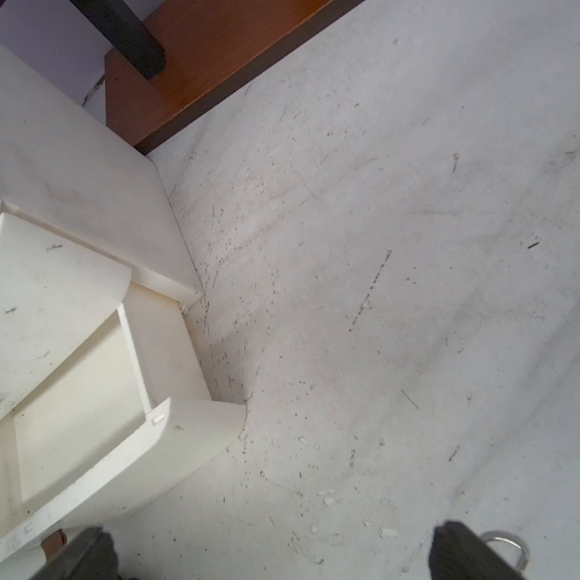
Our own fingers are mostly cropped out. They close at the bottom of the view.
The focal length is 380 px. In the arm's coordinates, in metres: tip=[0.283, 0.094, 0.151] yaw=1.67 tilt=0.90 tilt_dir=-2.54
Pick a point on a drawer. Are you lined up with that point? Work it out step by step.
Drawer: pixel (115, 464)
Spot straight below the gripper: (398, 494)
Gap right in the picture ≈ -0.138 m
Gap up in the picture ≈ 0.013 m
Picture right, in the arm's axes = (cos(yaw), sin(yaw)) = (cos(1.67), sin(1.67)) = (-0.099, 0.995)
Picture up, in the arm's axes = (-sin(yaw), cos(yaw)) = (-0.995, -0.099)
Move = gap right × picture right + gap up × picture up = -0.138 × (-0.099, 0.995) + 0.013 × (-0.995, -0.099) = (0.001, -0.139) m
Goal = tip + move = (0.283, 0.094) + (0.001, -0.139) = (0.284, -0.045) m
Distance to move = √(0.001² + (-0.139)²) = 0.139 m
Lined up (within 0.02 m)? 0.139 ≥ 0.02, so no
